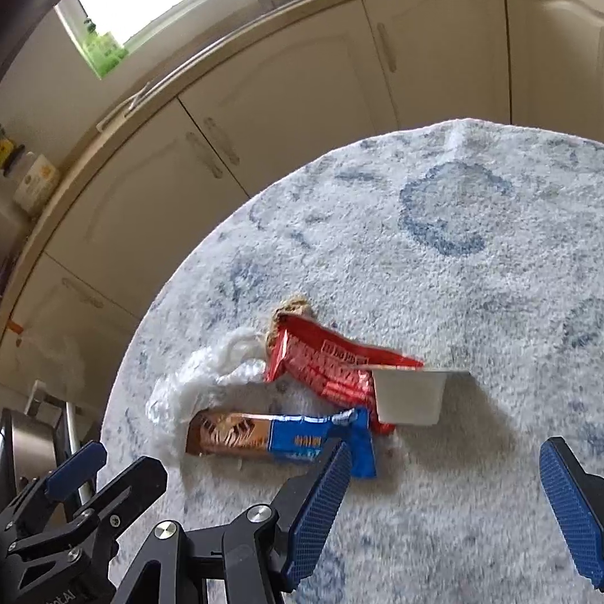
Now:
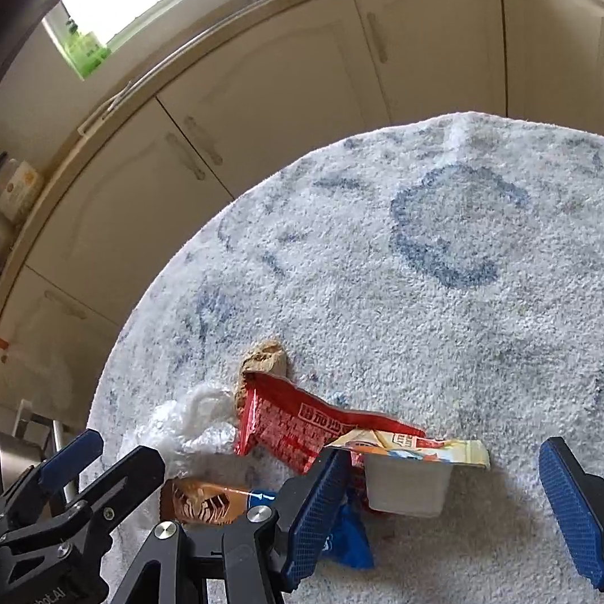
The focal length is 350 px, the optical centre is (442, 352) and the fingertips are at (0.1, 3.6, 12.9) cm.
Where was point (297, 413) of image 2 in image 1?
[320, 348]
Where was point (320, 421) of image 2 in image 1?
[339, 354]
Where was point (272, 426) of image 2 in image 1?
[299, 357]
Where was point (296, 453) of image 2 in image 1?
[317, 377]
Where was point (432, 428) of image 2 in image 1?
[429, 360]
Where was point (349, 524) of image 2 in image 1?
[358, 438]
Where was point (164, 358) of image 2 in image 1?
[197, 319]
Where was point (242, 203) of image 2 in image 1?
[271, 192]
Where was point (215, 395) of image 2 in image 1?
[248, 338]
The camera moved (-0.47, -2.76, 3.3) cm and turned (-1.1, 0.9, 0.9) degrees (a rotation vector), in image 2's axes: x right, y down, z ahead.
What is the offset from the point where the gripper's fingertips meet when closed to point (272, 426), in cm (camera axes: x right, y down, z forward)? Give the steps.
In image 1: (299, 357)
Lens distortion: too large to triangulate
Depth by eye ≈ 11.7 cm
Right of the camera ≈ -6.3 cm
Down from the camera ≈ 2.8 cm
From the fingertips = (right, down, depth) - fingertips = (-6.3, 2.8, 11.7) - (0.1, 3.6, 12.9) = (-6.4, -0.8, -1.2) cm
Is that point where the fingertips would close? no
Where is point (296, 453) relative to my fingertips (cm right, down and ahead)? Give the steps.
In image 1: (317, 377)
Lens distortion: too large to triangulate
Depth by eye ≈ 11.6 cm
Right of the camera ≈ -5.3 cm
Down from the camera ≈ 3.7 cm
From the fingertips = (right, down, depth) - fingertips = (-5.3, 3.7, 11.6) - (0.1, 3.6, 12.9) = (-5.4, 0.1, -1.3) cm
Is that point where the fingertips would close? no
